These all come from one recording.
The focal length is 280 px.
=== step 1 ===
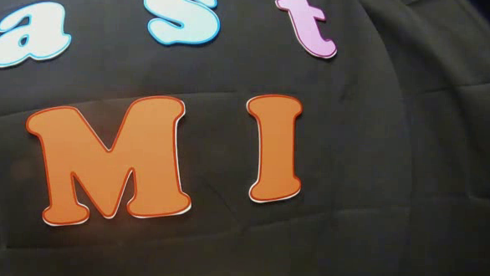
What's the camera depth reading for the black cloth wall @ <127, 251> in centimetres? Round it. about 58 cm
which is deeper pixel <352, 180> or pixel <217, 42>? pixel <352, 180>
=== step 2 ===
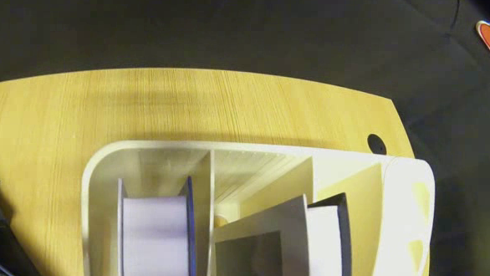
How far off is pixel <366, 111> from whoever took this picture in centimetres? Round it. about 57 cm
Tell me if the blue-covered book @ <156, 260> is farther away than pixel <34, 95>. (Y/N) N
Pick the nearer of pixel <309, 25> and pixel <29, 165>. pixel <29, 165>
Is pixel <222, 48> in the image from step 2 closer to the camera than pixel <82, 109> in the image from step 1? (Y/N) Y
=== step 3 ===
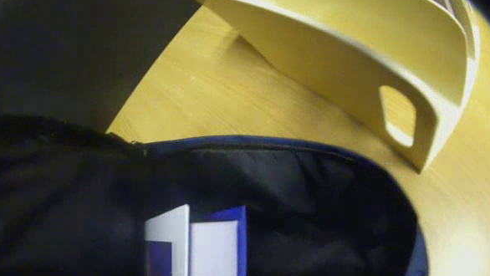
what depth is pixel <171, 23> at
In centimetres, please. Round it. about 45 cm
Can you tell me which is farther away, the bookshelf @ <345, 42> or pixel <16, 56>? pixel <16, 56>
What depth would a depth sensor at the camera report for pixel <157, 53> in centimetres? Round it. about 47 cm
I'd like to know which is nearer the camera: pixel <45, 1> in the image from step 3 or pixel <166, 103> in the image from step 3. pixel <45, 1> in the image from step 3
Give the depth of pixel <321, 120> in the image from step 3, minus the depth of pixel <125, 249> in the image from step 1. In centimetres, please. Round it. -28 cm
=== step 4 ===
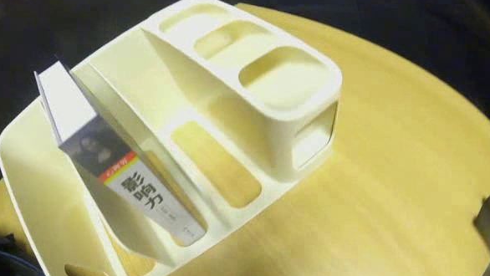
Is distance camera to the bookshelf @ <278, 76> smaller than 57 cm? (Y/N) Y
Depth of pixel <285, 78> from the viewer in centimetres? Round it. about 25 cm
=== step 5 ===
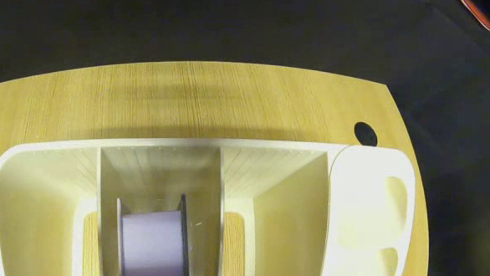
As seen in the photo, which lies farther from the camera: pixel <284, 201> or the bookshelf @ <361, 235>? pixel <284, 201>
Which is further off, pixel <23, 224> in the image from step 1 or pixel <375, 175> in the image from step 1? pixel <375, 175> in the image from step 1
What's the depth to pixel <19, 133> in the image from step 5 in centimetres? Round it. about 31 cm
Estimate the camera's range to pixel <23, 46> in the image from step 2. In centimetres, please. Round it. about 28 cm
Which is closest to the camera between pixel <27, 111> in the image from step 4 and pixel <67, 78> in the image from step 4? pixel <67, 78> in the image from step 4
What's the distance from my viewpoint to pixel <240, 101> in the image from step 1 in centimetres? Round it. about 69 cm
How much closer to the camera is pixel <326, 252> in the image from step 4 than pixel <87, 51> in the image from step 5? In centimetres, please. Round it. 4 cm
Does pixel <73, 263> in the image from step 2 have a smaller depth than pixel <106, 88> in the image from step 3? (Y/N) Y
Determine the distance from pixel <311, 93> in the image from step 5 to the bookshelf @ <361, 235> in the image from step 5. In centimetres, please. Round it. about 33 cm
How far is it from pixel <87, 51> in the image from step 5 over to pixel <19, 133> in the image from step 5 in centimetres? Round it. about 18 cm
